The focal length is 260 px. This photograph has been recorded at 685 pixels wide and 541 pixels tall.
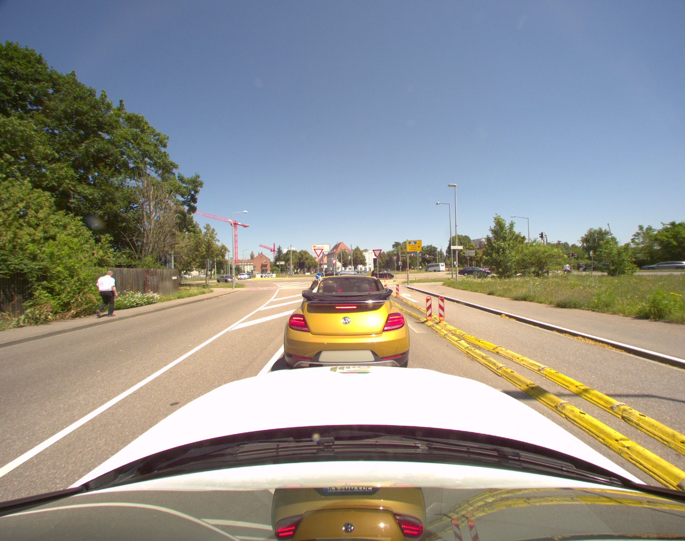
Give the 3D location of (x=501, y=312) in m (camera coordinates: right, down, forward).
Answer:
(5.06, 1.40, 8.41)

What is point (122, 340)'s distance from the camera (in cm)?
648

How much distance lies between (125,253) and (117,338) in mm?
13550

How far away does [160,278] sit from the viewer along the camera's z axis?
16520 millimetres

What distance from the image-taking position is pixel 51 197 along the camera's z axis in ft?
37.8

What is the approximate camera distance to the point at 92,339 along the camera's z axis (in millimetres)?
6654

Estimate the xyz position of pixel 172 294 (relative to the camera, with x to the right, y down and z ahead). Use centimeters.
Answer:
(-1182, 168, 1738)

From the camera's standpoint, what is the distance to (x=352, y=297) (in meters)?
3.81

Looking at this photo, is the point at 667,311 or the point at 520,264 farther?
the point at 520,264

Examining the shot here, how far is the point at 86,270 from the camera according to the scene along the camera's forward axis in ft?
37.3

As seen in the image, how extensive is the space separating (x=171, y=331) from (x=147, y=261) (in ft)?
40.3

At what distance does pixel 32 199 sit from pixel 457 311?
60.8 ft

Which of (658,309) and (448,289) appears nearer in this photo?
(658,309)

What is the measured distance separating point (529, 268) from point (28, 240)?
32.3 metres

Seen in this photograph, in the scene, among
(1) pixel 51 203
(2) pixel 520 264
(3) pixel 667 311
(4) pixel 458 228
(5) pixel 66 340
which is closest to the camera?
(3) pixel 667 311

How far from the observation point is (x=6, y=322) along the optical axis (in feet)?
26.3

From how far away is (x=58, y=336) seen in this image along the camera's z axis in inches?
291

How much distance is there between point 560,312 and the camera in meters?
7.79

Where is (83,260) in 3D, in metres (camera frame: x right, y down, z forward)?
(-12.58, -0.40, 12.21)

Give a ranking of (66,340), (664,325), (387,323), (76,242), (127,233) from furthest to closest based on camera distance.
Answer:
1. (127,233)
2. (76,242)
3. (66,340)
4. (664,325)
5. (387,323)

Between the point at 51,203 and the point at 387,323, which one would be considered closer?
the point at 387,323

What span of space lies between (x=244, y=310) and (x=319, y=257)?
11324mm

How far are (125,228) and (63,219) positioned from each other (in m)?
5.62
